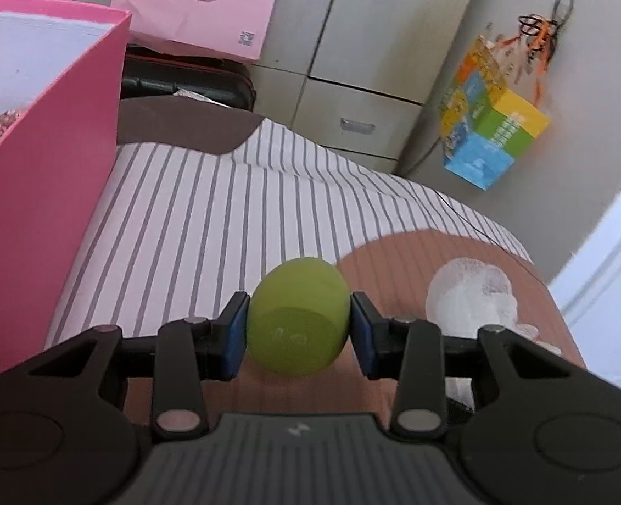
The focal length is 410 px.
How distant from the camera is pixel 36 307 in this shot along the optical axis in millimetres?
143

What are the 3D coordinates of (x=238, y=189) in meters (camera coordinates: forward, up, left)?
(0.287, 0.044, 0.052)

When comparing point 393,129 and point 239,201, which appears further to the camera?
point 393,129

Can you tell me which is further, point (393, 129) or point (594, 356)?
point (393, 129)

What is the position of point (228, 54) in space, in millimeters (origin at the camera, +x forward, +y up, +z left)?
(697, 369, 153)

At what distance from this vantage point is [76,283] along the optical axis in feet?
0.61

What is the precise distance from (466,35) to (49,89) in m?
1.06

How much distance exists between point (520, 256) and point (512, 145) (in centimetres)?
36.9

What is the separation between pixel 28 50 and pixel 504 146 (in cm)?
69.7

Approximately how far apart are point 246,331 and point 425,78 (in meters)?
1.04

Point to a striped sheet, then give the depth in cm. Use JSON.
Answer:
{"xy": [203, 207], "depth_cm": 26.2}

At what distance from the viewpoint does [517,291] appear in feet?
1.04

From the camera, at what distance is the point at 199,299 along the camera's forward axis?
0.689 feet

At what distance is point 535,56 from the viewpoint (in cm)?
61.3

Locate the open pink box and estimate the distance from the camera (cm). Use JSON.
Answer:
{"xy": [17, 218], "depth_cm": 11.1}

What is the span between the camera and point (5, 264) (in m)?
0.11

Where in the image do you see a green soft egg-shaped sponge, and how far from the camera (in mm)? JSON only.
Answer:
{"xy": [297, 317], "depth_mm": 128}

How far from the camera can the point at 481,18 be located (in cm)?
84.4

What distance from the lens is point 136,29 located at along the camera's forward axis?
636mm

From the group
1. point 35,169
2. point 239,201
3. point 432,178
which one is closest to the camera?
point 35,169
